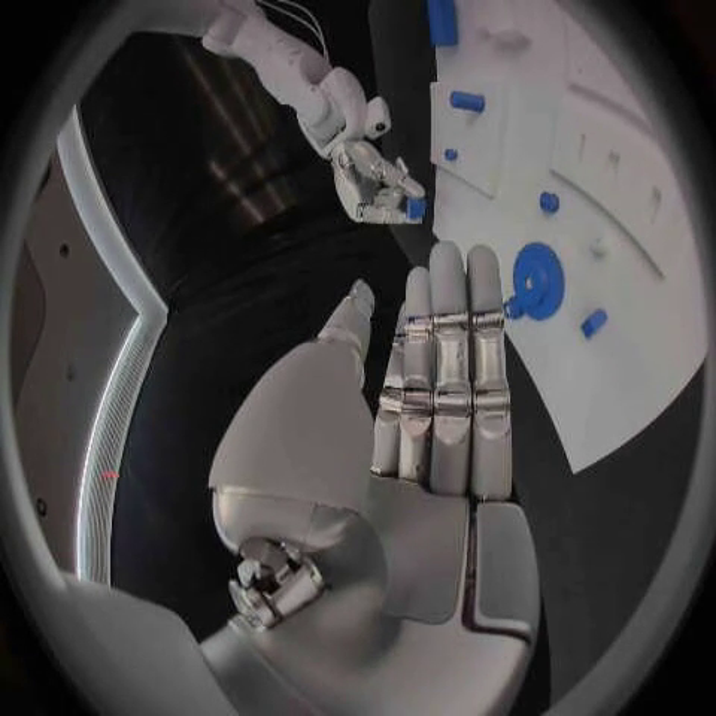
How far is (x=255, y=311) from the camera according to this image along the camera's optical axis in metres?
0.995

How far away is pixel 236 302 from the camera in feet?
3.510

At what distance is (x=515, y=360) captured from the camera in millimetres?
224

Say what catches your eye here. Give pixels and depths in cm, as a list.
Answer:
- blue disc (539, 278): 14.1 cm

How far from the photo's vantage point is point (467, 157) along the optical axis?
0.603ft

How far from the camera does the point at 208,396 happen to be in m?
0.741

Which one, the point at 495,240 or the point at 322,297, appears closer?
the point at 495,240

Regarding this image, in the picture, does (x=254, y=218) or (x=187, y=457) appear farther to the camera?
(x=254, y=218)

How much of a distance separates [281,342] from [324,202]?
2.908 feet

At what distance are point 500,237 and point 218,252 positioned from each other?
156.9 cm

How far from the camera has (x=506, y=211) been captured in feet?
0.537

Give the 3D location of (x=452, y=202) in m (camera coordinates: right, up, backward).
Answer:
(0.133, 0.184, -0.249)

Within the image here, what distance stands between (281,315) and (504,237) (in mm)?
939

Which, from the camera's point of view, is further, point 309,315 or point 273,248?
point 273,248

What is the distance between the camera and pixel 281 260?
1214mm

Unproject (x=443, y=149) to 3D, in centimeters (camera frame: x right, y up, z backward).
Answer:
(11.7, 23.9, -21.8)

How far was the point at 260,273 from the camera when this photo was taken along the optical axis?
118.0 centimetres

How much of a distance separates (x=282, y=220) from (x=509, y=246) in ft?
4.597
